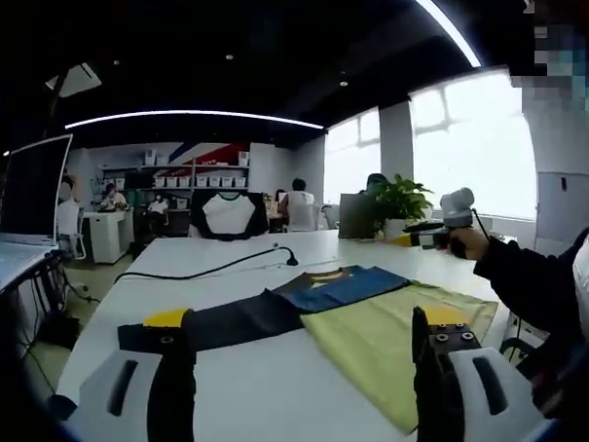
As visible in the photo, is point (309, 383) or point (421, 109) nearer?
point (309, 383)

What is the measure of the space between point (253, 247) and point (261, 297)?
46.7 cm

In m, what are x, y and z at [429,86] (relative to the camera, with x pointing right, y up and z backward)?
(1.809, 1.844, -1.867)

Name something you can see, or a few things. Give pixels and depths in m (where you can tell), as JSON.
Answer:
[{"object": "monitor", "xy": [30, 189]}, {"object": "white desk", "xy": [279, 397]}, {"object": "yellow-green template", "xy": [386, 339], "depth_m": 0.250}, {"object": "garment", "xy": [309, 298], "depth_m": 0.402}, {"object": "dark sleeve", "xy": [533, 280]}]

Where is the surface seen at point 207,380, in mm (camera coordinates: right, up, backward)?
(-106, -187, -171)

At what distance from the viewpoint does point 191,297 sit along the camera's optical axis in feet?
1.241

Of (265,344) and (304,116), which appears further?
(304,116)

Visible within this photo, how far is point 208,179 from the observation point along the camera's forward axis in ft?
15.332

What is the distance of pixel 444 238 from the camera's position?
32.4 cm

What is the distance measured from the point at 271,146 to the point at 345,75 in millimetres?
3454

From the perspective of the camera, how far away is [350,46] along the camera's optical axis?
168.0 cm

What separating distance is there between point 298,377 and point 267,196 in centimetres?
332.0

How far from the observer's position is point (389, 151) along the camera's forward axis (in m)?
2.787

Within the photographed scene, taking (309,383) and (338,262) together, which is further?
(338,262)

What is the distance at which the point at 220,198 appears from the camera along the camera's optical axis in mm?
1197

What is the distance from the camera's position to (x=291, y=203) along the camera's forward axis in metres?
3.037

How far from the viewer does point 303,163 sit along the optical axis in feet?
17.646

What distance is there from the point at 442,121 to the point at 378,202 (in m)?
2.132
